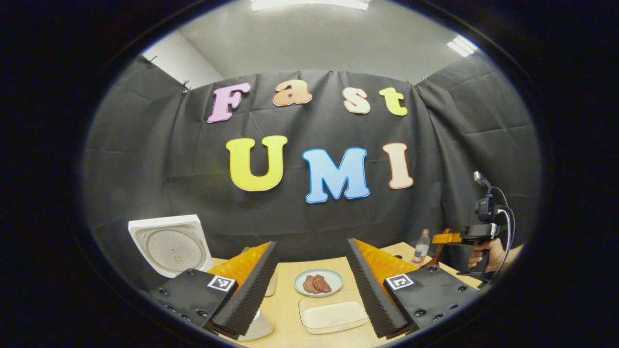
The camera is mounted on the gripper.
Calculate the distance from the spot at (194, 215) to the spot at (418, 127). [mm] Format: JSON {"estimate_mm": 1264}
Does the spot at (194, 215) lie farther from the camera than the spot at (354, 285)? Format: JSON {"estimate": false}
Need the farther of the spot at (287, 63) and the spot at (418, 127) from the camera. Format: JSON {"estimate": "spot at (287, 63)"}
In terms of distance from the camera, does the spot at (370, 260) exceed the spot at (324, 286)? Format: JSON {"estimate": false}
